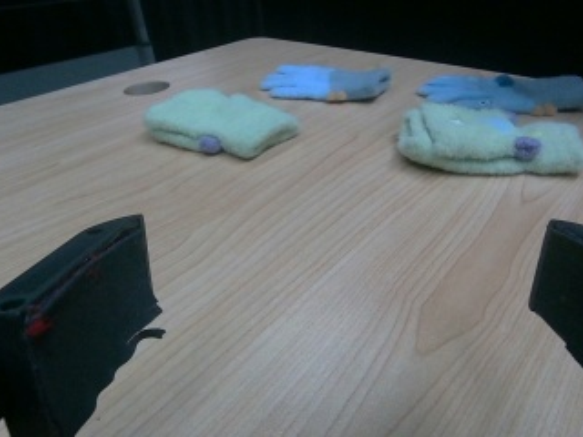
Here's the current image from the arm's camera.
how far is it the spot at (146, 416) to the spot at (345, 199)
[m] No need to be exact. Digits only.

0.15

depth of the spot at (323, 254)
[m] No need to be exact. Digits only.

0.20

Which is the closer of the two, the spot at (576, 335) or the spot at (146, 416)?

spot at (576, 335)

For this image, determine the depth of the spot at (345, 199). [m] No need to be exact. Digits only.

0.24

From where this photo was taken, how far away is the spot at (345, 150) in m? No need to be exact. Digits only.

0.29

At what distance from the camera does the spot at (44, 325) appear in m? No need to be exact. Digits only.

0.06

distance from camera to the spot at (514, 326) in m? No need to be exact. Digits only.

0.15

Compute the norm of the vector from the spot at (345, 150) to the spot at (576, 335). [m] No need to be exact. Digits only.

0.22

